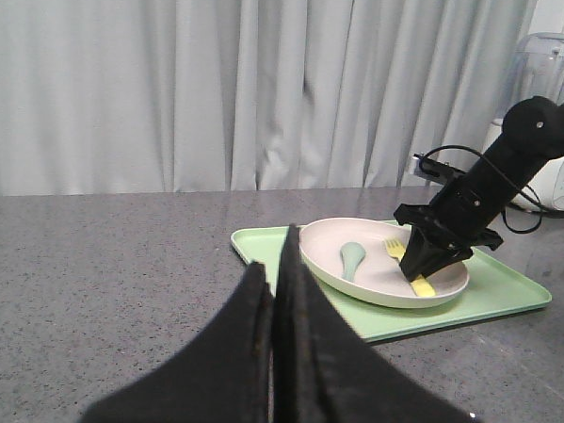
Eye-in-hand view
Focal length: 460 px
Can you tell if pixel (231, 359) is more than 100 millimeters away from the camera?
Nope

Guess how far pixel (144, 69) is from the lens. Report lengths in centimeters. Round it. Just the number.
72

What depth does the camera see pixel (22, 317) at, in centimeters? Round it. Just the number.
45

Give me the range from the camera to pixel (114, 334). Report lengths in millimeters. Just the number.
444

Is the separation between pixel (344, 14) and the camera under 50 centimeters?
Nope

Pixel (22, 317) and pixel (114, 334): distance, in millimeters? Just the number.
92

